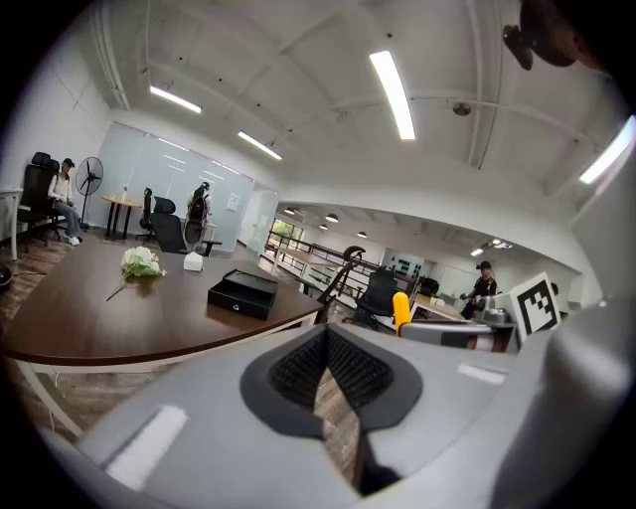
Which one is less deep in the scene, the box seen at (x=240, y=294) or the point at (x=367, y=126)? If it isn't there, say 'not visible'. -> The box seen at (x=240, y=294)
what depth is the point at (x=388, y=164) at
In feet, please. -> Approx. 9.0 feet
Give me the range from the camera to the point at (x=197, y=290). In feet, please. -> Approx. 1.6 feet
